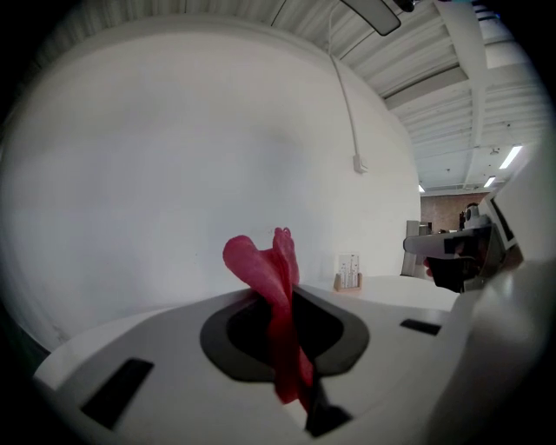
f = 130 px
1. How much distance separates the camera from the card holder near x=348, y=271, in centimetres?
43.6
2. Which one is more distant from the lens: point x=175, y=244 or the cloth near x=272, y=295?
point x=175, y=244
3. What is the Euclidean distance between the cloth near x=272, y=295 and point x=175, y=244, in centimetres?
38.2
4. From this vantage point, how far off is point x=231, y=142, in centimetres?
38.0
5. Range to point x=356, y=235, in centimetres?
63.3
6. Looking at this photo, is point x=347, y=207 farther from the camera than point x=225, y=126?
yep
